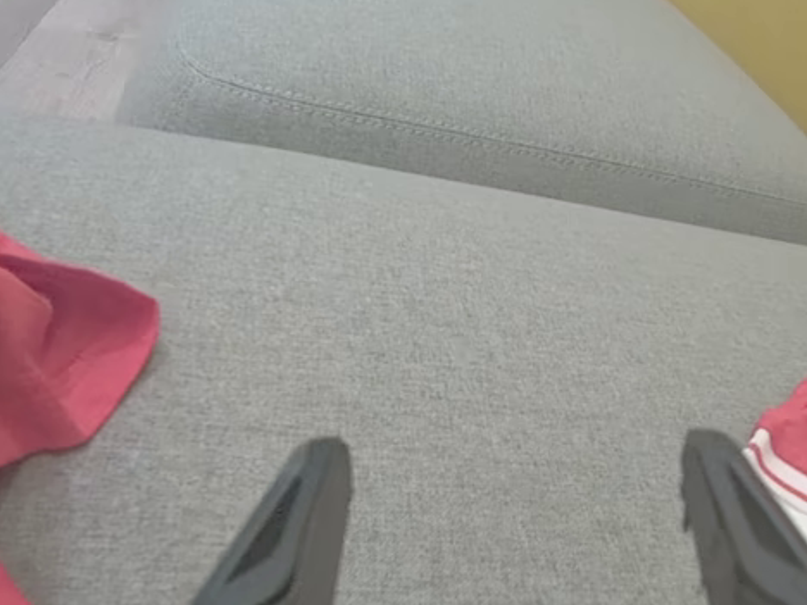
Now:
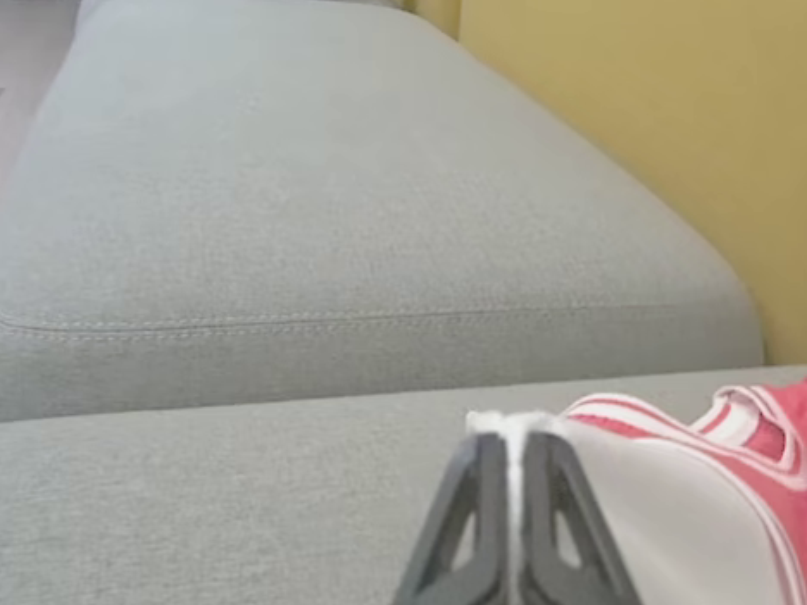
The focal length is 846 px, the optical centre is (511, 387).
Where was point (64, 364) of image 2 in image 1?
[251, 121]
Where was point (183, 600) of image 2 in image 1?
[414, 270]
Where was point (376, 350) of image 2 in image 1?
[521, 175]
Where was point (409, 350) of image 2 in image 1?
[549, 182]
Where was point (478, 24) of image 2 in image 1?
out of view
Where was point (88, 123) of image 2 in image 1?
out of view
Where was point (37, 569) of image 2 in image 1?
[294, 224]
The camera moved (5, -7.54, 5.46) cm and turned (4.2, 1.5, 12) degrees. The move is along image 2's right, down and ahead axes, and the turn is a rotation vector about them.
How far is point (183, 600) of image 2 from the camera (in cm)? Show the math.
Match in image 1: (414, 270)
Lens distortion: small
Without the rotation = (414, 270) rotated by (-4.2, -1.5, -12) degrees = (377, 357)
Parallax in y = 357 - 600 = -243 px
Pixels from centre = 357 - 387 = -30 px
Depth = (focal length · move down - pixels from centre · move ahead) / parallax = (846 · (-7.54) - (-30) · 5.46) / (-243) = (-6378.84 - (-163.8)) / (-243) = -6215.04 / (-243) = 25.6 cm
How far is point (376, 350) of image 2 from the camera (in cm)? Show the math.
Match in image 1: (521, 175)
Lens distortion: small
Without the rotation = (521, 175) rotated by (-4.2, -1.5, -12) degrees = (462, 244)
Parallax in y = 244 - 350 = -106 px
Pixels from centre = 244 - 387 = -143 px
Depth = (focal length · move down - pixels from centre · move ahead) / parallax = (846 · (-7.54) - (-143) · 5.46) / (-106) = (-6378.84 - (-780.78)) / (-106) = -5598.06 / (-106) = 52.8 cm
